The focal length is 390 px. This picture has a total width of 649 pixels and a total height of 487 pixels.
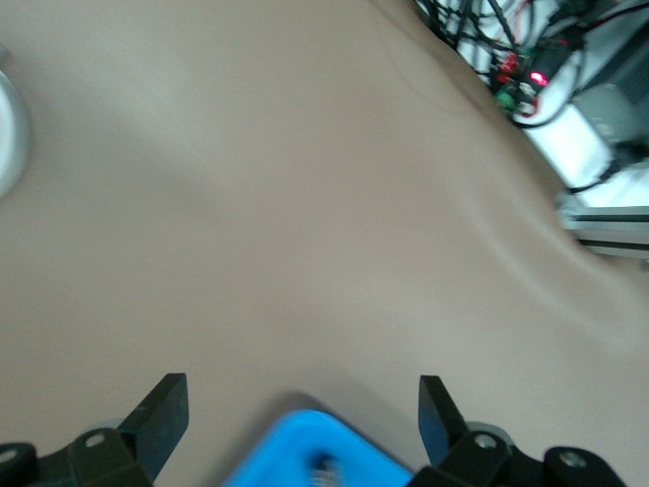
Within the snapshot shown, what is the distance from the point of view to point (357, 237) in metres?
0.42

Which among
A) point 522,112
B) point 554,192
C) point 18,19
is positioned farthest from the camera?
point 554,192

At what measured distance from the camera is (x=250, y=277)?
41.0 centimetres

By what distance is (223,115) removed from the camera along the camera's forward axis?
39.3 cm

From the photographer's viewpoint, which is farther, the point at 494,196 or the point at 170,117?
the point at 494,196

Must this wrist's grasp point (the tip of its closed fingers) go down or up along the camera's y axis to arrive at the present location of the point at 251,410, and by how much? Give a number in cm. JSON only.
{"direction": "down", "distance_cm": 11.3}

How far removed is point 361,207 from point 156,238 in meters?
0.21

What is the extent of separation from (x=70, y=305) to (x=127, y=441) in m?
0.33

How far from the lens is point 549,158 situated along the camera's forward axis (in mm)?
445

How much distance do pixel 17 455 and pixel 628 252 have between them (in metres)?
0.52

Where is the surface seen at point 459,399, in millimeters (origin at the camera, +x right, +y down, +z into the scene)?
(156, 178, 461)

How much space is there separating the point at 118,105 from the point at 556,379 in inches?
22.83

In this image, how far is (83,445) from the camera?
0.10 meters

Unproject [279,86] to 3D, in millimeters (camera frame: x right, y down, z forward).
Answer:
(-49, -164, 399)

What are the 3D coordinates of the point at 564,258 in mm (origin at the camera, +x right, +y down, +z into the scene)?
(284, 12, 469)

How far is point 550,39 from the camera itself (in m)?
0.41

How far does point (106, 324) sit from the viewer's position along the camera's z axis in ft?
1.28

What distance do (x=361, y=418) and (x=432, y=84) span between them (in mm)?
378

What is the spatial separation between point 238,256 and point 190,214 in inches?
2.51

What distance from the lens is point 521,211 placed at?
454 mm

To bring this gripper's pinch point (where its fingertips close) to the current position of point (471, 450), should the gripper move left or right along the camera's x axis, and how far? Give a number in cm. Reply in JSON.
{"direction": "right", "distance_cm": 4.7}

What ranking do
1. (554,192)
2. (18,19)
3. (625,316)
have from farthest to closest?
(625,316) > (554,192) > (18,19)

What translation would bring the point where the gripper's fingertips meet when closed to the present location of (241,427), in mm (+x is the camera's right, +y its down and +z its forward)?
(-82, 131, 257)

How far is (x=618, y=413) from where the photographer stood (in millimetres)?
502

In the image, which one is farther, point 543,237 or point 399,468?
point 543,237

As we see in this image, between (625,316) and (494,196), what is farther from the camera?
(625,316)

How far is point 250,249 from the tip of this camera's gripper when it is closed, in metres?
0.26
